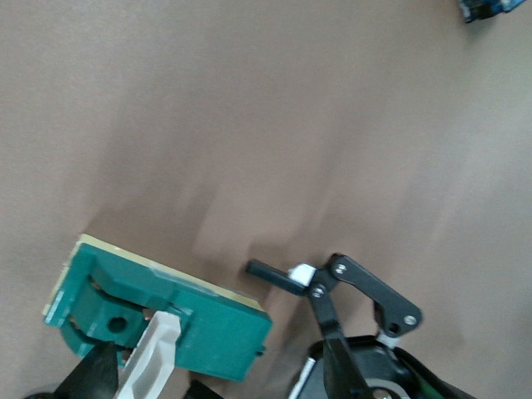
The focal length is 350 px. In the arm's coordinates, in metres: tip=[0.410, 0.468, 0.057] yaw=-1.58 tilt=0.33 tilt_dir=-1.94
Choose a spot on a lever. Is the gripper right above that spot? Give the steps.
Lever: pixel (149, 363)
Going straight down, the gripper lands at: (209, 320)
Offset right in the picture ~ -0.033 m
Offset up in the picture ~ 0.005 m (measured parallel to the ground, though from here the point appears below the landing spot)
Picture right, in the arm's axes = (cos(yaw), sin(yaw)) = (cos(-1.58), sin(-1.58)) = (-0.009, -1.000)
Picture up, in the arm's axes = (-sin(yaw), cos(yaw)) = (1.000, -0.009)
Move = offset right * picture right + offset up * picture up = -0.033 * (-0.009, -1.000) + 0.005 * (1.000, -0.009) = (0.005, 0.033) m
Goal = tip + move = (0.410, 0.468) + (0.005, 0.033) = (0.415, 0.501) m
Length of the move = sqrt(0.005**2 + 0.033**2) = 0.033 m
Lined up (within 0.02 m)? 0.033 >= 0.02, so no
